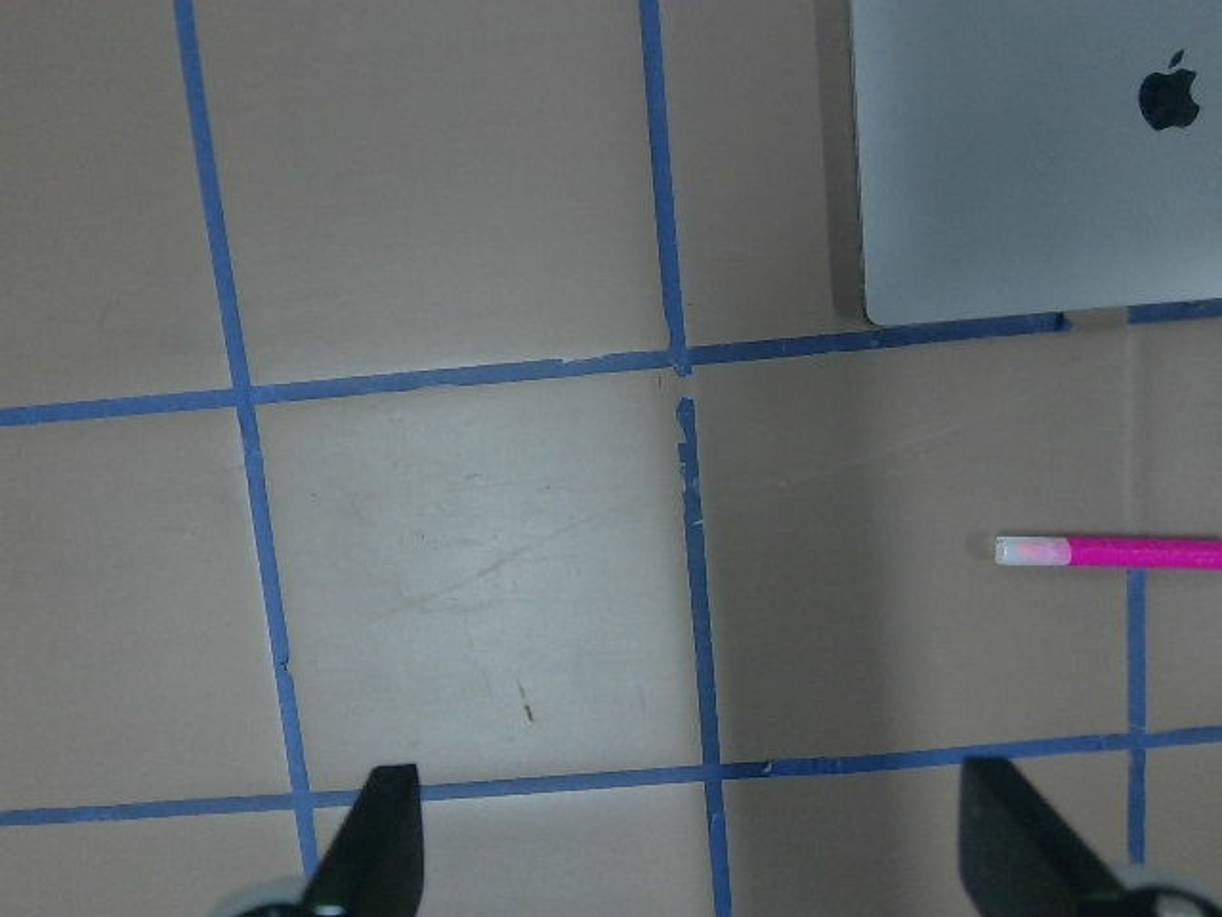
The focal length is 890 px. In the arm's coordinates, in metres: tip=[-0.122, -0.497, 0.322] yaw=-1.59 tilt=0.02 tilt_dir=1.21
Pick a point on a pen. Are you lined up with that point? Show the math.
Pen: pixel (1108, 554)
Spot straight below the gripper: (655, 501)
Offset right in the image ≈ 0.245 m
Offset up in the image ≈ -0.032 m
Image right, in the arm's axes = (cos(yaw), sin(yaw)) = (cos(-1.59), sin(-1.59)) = (-0.019, -1.000)
Image up, in the arm's axes = (-sin(yaw), cos(yaw)) = (1.000, -0.019)
Move = offset right × image right + offset up × image up = 0.245 × (-0.019, -1.000) + (-0.032) × (1.000, -0.019) = (-0.037, -0.244) m
Goal = tip + move = (-0.122, -0.497) + (-0.037, -0.244) = (-0.159, -0.741) m
Distance to move = √((-0.037)² + (-0.244)²) = 0.247 m
Lined up (within 0.02 m)? 0.247 ≥ 0.02, so no
